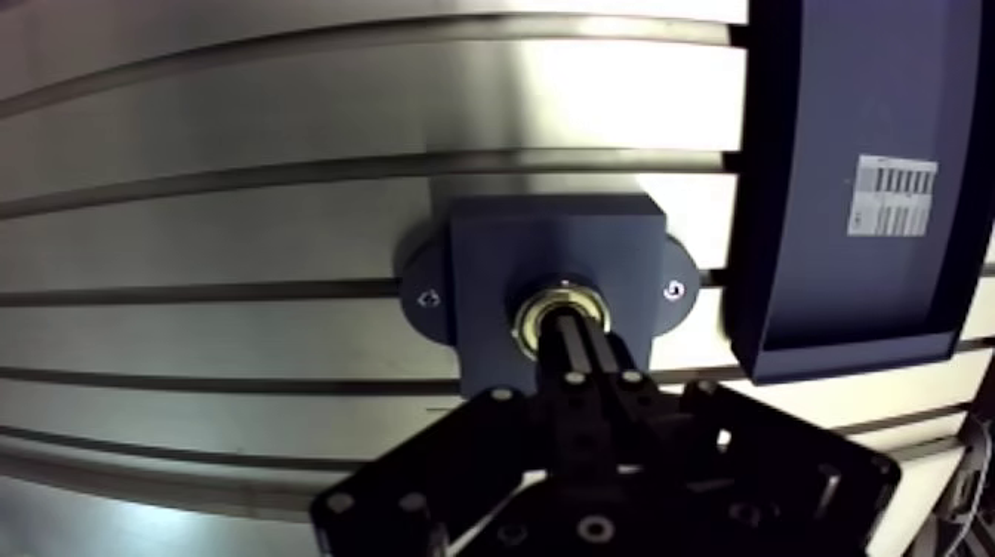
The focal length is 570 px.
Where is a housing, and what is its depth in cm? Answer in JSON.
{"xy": [504, 243], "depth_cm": 19.3}
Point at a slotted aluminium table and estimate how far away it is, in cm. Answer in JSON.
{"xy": [224, 194], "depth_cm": 21.0}
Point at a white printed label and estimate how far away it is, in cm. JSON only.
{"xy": [892, 197], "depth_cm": 19.9}
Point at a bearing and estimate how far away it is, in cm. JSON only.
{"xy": [526, 319], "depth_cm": 19.4}
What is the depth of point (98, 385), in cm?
25.8
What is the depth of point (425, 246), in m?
0.214
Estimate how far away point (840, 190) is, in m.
0.199
